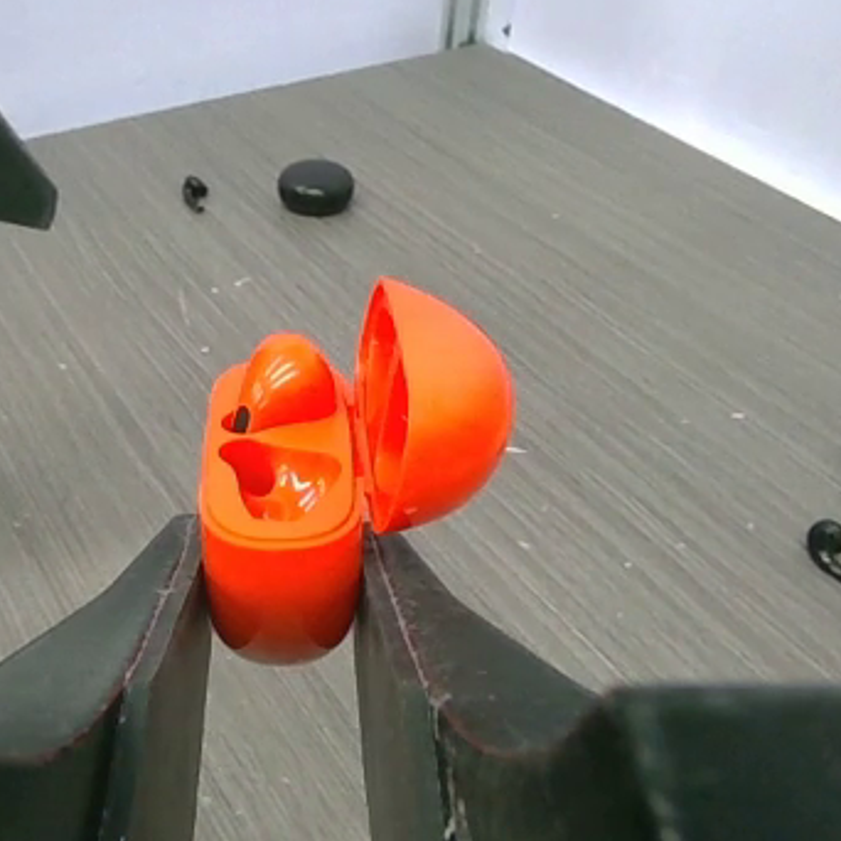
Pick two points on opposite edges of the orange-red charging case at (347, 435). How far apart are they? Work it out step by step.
Actual size ≈ 4.7 cm
Edges: (206, 589), (459, 314)
Apparent size = √((459 − 206)² + (589 − 314)²) = 374 px
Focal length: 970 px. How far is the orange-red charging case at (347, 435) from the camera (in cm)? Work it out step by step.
Distance = focal length × actual size / apparent size = 970 × 4.7 / 374 = 12.2 cm
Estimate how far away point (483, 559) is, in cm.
39.7
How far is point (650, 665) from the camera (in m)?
0.36
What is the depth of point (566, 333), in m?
0.52
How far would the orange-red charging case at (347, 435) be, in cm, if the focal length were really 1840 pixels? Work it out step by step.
Distance = focal length × actual size / apparent size = 1840 × 4.7 / 374 = 23.1 cm
